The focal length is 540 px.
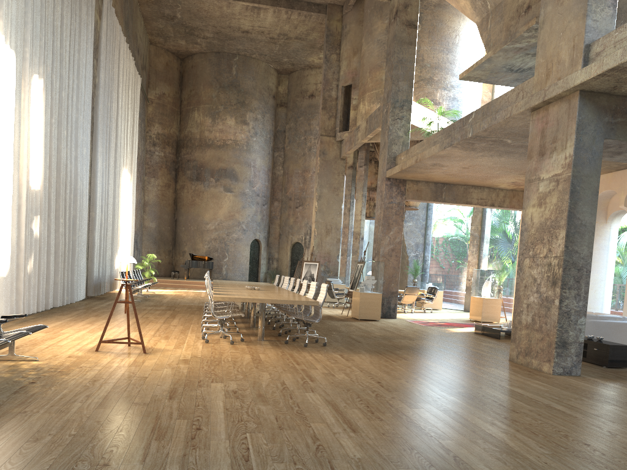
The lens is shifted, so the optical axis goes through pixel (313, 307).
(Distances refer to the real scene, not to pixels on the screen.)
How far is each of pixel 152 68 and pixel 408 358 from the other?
23.8m

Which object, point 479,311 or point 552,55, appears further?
point 479,311

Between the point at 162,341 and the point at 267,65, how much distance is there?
23250mm

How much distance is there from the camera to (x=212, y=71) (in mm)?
26533

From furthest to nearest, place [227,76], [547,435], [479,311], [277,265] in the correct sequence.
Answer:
[277,265] → [227,76] → [479,311] → [547,435]

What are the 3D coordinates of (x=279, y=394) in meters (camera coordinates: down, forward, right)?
(0.86, 5.33, -0.34)

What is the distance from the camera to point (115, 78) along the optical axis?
17.1m

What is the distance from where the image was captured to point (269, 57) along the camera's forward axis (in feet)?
87.5

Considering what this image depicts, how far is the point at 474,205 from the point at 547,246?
7.87 meters

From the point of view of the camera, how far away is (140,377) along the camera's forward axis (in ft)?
18.6

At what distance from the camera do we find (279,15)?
2218 cm

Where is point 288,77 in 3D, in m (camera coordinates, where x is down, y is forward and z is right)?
(-12.41, 28.99, -1.37)

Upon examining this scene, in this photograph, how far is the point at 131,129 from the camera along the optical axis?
20608 millimetres

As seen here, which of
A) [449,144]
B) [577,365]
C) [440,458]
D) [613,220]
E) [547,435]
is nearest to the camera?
[440,458]

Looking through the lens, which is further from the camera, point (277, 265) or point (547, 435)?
point (277, 265)

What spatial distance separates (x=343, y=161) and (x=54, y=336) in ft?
51.0

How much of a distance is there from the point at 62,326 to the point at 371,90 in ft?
44.4

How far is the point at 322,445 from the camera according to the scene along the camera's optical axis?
3.86 metres

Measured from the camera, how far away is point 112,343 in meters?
7.11

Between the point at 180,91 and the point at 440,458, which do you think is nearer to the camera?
the point at 440,458

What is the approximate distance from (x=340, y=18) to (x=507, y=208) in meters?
11.1

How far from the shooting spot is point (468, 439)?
4.24 metres

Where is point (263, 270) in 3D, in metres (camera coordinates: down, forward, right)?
(-2.02, 28.91, -2.68)
